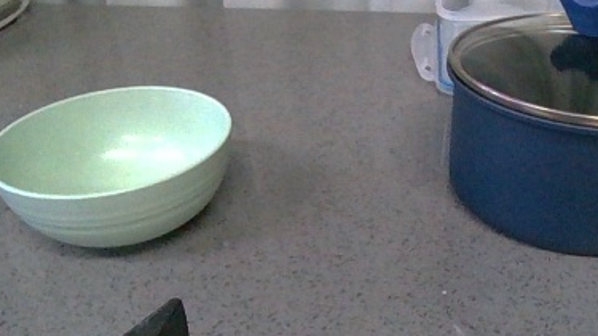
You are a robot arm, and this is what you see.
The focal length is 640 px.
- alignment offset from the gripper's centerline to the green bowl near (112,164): 0.192 meters to the left and 0.137 meters down.
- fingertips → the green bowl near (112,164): 0.377 meters.
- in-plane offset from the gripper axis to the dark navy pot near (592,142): 0.094 meters to the right and 0.074 meters down.
